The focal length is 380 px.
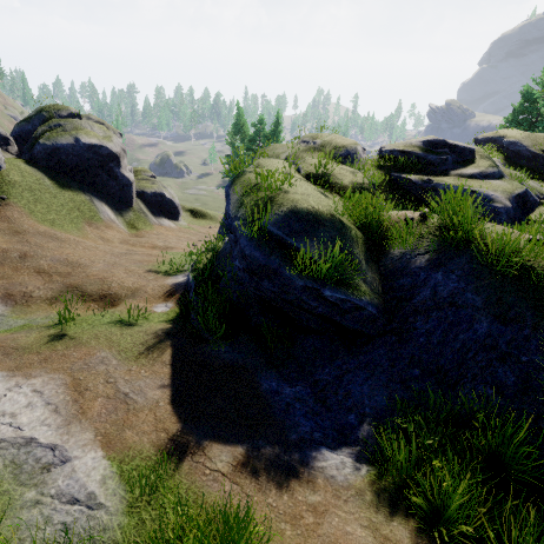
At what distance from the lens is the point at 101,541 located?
418 cm

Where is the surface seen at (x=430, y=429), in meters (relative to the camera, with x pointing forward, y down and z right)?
(5.84, 2.29, 2.28)

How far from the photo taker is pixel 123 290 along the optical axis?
449 inches

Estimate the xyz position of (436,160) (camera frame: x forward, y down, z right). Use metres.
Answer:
(15.63, -4.46, 6.46)

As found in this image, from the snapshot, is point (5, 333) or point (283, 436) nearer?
point (283, 436)

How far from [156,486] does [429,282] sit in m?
5.38

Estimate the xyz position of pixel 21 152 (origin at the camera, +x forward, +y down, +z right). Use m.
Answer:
(18.83, -6.43, -13.46)

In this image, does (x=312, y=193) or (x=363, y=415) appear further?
(x=312, y=193)

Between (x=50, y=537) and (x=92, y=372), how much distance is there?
9.80ft

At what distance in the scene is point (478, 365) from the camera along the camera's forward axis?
20.0 feet

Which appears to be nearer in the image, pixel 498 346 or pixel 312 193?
pixel 498 346

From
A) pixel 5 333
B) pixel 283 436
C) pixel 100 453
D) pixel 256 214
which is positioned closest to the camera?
pixel 100 453

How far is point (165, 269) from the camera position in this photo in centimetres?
1392

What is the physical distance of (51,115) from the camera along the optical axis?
19.3 metres

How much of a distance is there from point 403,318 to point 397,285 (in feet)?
2.11

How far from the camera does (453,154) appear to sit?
15991 millimetres

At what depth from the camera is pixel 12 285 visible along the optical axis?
35.6 ft

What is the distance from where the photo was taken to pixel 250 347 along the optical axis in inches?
320

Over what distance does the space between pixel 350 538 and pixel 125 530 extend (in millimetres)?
2643

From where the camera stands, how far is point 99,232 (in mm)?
18288

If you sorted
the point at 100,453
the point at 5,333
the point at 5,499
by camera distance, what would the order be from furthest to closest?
the point at 5,333, the point at 100,453, the point at 5,499

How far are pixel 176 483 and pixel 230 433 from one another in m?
1.22

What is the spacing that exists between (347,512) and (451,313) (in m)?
3.46
